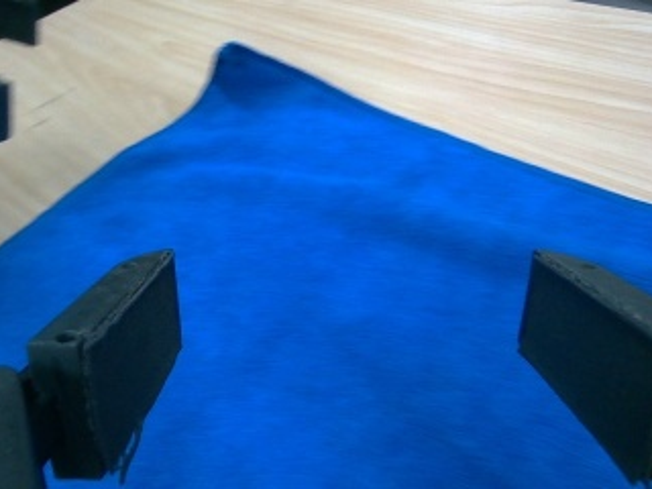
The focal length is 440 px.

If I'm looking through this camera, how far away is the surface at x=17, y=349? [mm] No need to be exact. 185
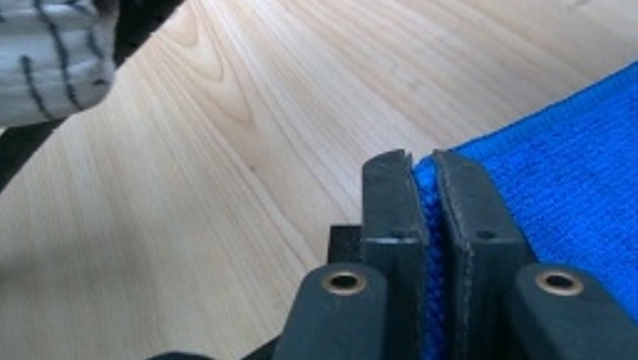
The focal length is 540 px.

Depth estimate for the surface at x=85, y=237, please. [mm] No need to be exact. 222
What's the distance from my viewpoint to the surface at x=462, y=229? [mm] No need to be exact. 77
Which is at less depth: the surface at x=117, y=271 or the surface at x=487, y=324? surface at x=487, y=324
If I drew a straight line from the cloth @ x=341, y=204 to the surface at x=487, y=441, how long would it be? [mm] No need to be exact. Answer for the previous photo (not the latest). 118
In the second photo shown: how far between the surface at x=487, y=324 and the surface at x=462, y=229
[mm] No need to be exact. 14
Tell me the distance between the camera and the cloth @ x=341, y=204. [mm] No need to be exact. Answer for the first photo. 215
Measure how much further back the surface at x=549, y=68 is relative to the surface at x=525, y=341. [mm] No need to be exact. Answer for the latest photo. 168
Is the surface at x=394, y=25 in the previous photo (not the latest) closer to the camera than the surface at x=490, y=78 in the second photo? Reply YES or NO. NO
